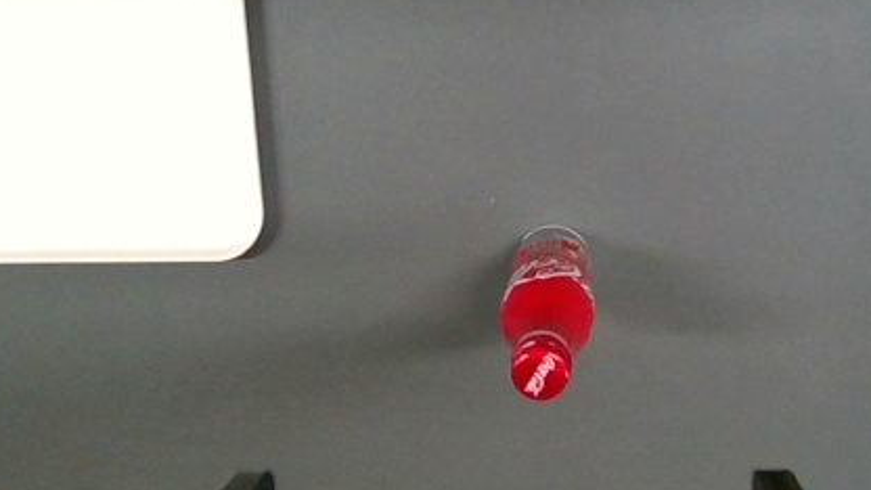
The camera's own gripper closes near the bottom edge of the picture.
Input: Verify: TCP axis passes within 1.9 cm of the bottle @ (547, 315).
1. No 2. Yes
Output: 1
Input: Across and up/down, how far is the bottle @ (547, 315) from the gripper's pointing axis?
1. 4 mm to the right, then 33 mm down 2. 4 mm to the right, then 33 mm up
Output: 1
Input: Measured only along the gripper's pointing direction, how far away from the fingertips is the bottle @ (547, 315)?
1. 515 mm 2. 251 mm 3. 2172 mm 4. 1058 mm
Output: 2
